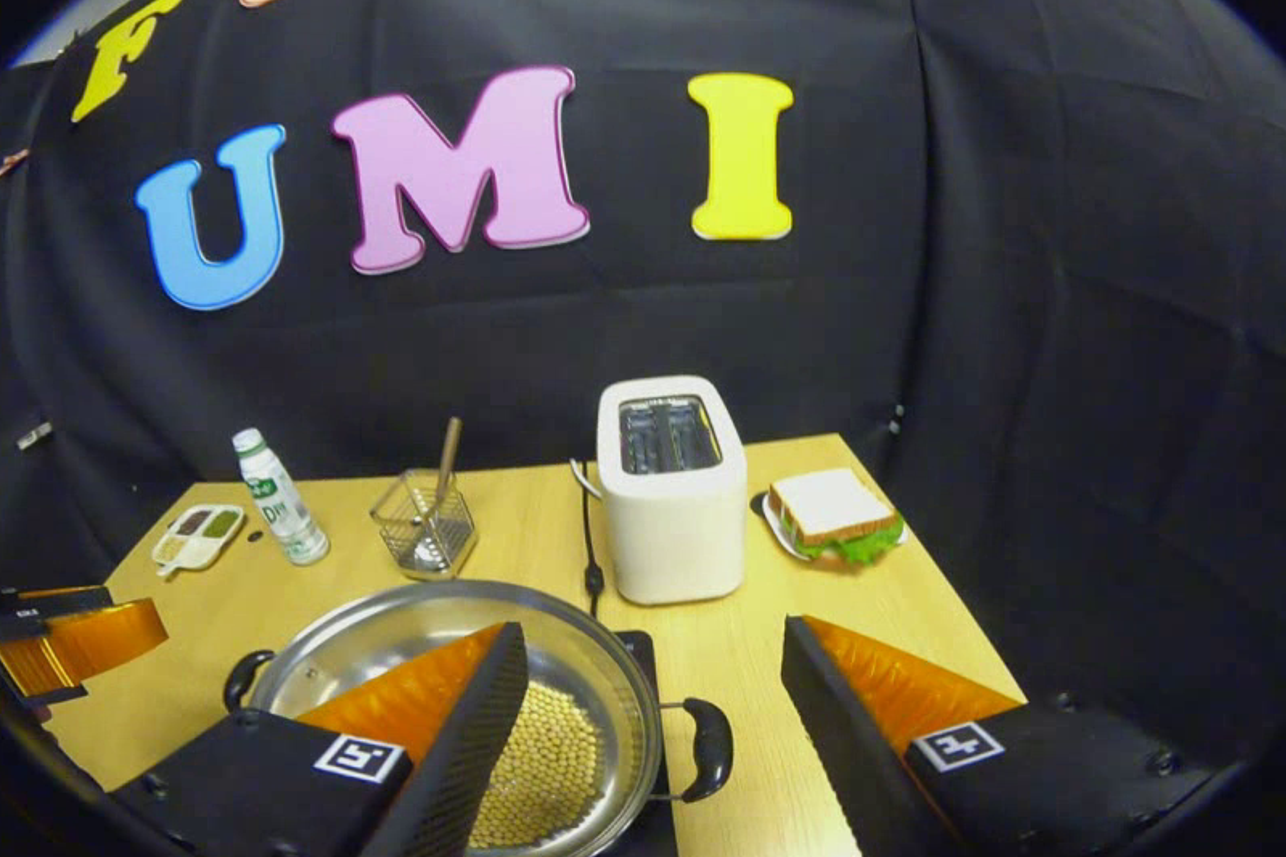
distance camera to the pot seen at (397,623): 33.5 cm.
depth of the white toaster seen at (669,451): 46.9 cm.
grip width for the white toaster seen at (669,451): 11.5 cm.
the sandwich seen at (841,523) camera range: 48.4 cm.
